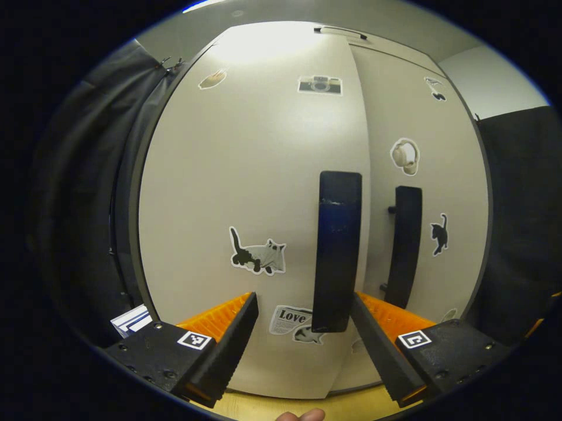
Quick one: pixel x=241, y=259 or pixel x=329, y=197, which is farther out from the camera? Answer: Pixel x=241, y=259.
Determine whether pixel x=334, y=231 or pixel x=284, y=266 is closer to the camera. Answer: Pixel x=334, y=231.
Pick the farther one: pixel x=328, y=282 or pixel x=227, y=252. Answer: Pixel x=227, y=252.
